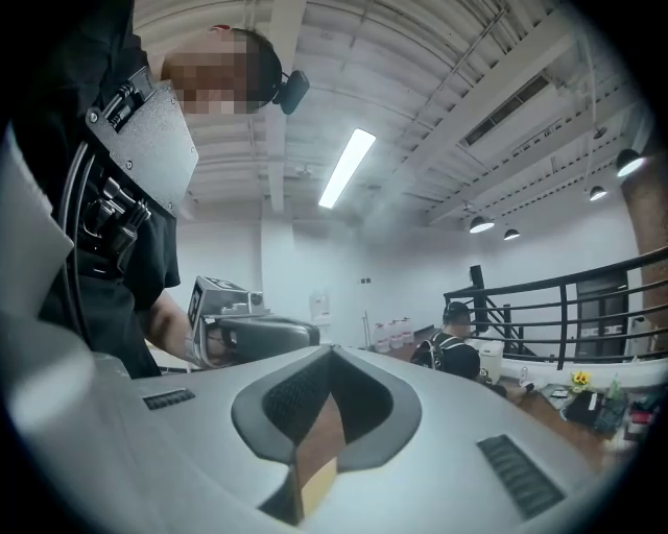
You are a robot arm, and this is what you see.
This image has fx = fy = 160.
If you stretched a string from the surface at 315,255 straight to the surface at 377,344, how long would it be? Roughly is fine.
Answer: About 2.8 meters.
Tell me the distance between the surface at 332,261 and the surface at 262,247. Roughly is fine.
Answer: About 1.7 meters.
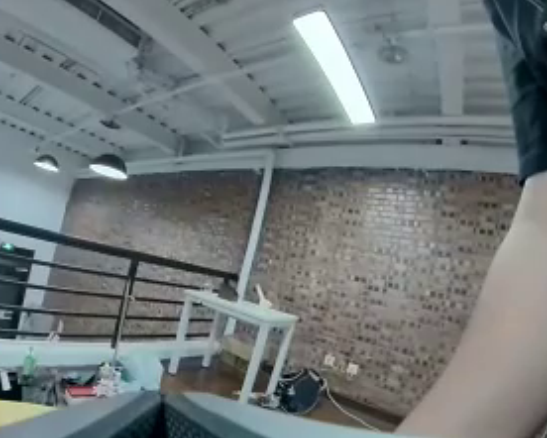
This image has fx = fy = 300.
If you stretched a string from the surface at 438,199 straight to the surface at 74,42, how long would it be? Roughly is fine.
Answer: About 5.3 meters.
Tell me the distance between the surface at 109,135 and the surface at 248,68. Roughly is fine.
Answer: About 3.9 meters.
